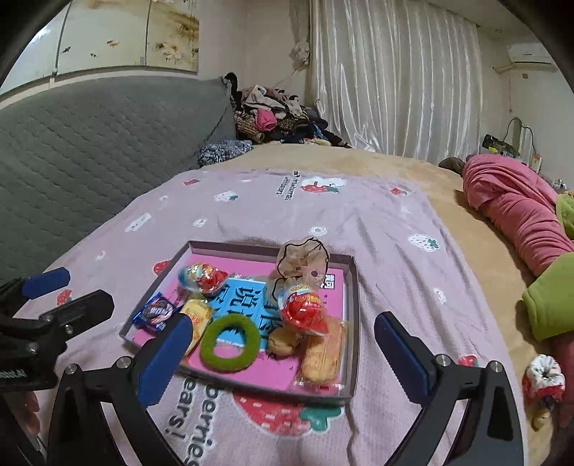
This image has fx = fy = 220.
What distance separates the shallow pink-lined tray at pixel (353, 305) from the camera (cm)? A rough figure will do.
The camera is 29 cm from the shallow pink-lined tray at pixel (353, 305).
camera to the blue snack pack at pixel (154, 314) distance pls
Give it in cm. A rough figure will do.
Roughly 26 cm from the viewpoint.
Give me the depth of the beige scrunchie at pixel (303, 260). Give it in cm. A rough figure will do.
Maybe 31 cm.
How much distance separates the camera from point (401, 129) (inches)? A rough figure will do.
About 77 in from the camera.
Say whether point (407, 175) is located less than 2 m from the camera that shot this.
yes
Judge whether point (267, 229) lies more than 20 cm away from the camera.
yes
